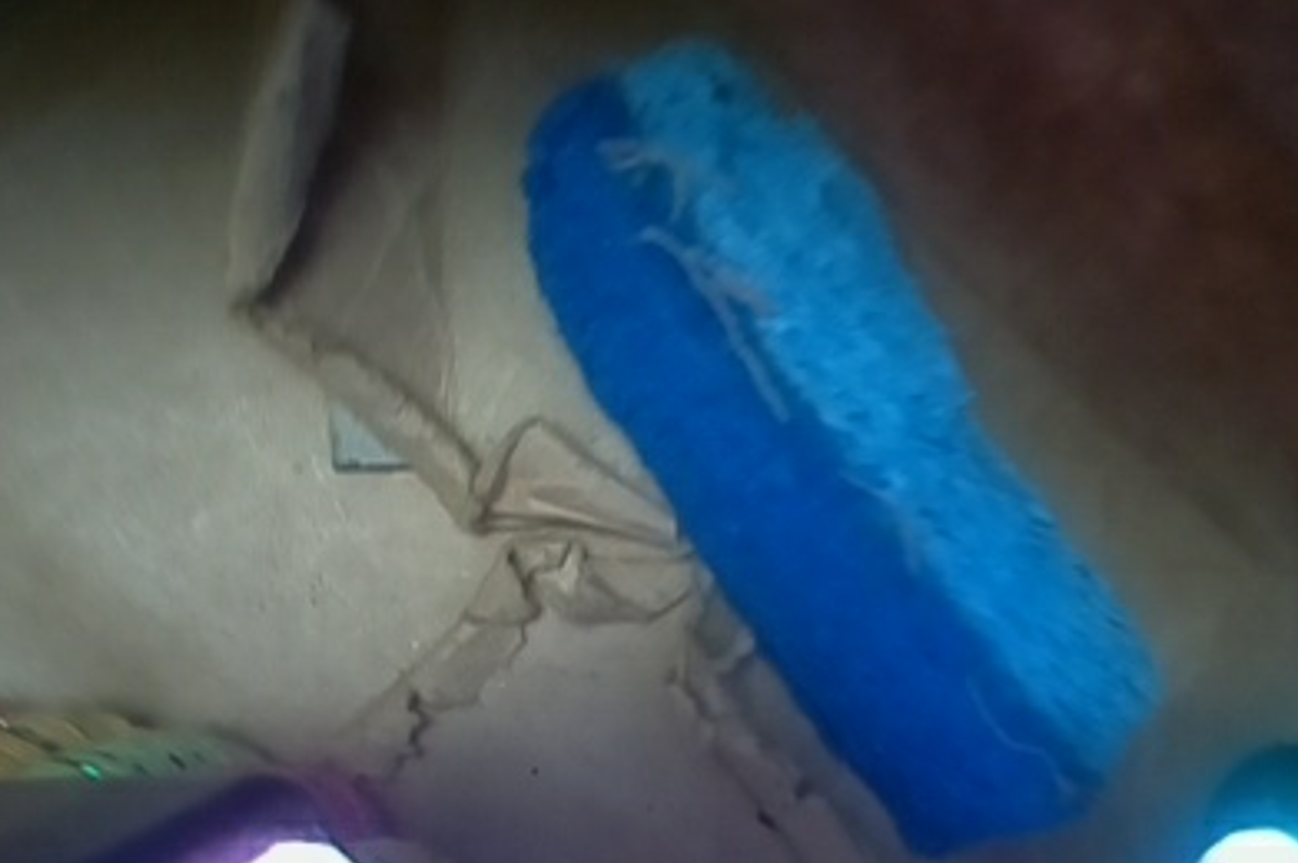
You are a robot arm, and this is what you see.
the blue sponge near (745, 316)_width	2.7 cm.
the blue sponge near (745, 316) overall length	6.9 cm.
